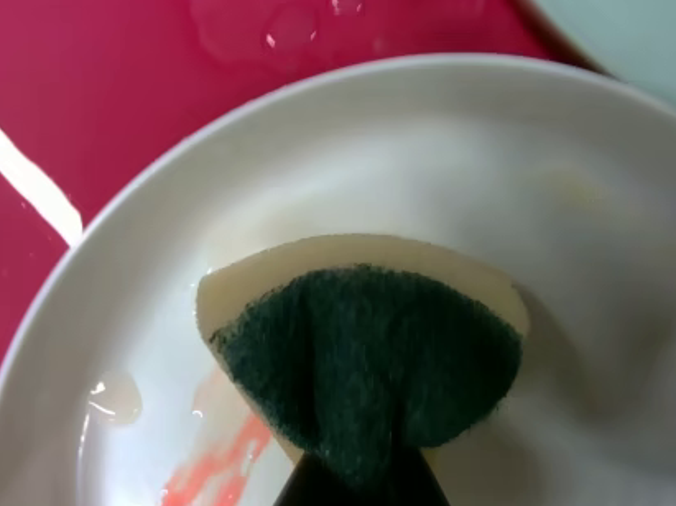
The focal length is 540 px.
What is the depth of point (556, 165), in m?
0.114
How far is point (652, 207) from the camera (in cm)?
11.9
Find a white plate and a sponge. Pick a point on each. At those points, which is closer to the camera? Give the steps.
White plate: at (494, 156), depth ≈ 11.1 cm
Sponge: at (362, 340), depth ≈ 8.7 cm
Compare the depths: 8.7 < 11.1
Answer: sponge
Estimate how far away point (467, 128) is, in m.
0.109
